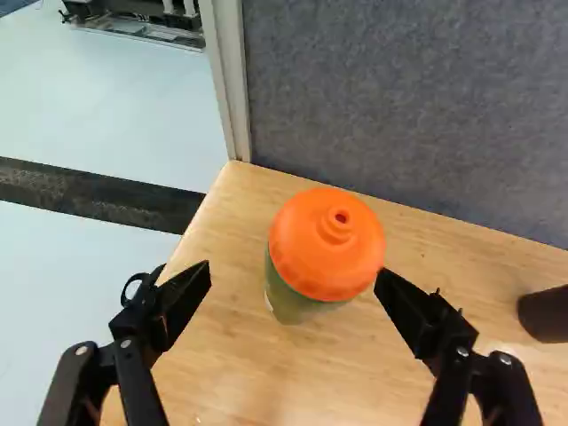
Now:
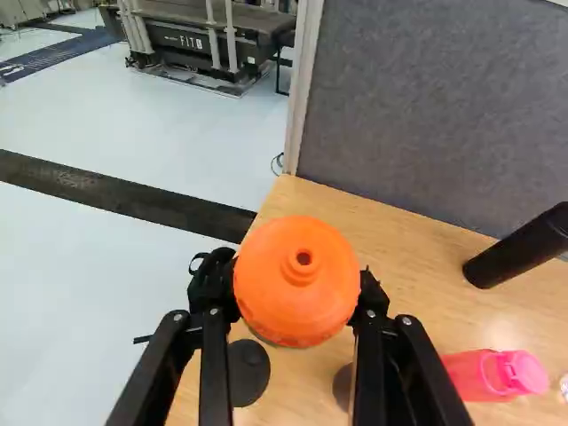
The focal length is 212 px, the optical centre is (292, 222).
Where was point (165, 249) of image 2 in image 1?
[116, 254]
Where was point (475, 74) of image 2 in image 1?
out of view
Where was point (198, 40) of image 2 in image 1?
out of view
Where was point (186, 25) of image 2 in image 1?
out of view
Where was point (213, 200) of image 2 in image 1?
[174, 185]
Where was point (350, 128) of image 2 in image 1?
[333, 68]
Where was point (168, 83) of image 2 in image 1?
[114, 39]
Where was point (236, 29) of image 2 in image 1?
out of view
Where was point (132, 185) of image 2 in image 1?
[71, 174]
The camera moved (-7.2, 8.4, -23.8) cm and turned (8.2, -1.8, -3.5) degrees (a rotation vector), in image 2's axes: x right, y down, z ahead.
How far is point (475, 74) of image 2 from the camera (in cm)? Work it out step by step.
Same point in image 1: out of view, so can't triangulate
Estimated depth: about 38.1 cm
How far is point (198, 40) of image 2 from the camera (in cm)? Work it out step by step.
Same point in image 1: out of view, so can't triangulate
Estimated depth: about 209.9 cm
